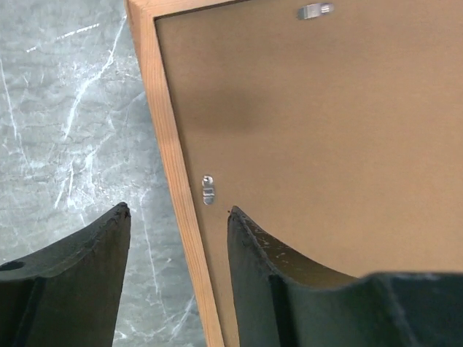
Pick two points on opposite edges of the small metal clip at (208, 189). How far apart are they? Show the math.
True size ≈ 2.2 cm
Edges: (208, 176), (208, 204)
Size in the image = 204 - 176 = 28 px
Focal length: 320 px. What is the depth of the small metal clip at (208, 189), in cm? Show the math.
Distance from the camera = focal length × true size / size in the image = 320 × 2.2 / 28 = 25.1 cm
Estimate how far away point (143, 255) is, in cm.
26.4
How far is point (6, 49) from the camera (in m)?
0.205
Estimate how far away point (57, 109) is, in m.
0.220
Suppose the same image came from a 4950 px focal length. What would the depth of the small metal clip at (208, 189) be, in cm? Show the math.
Distance from the camera = focal length × true size / size in the image = 4950 × 2.2 / 28 = 388.9 cm
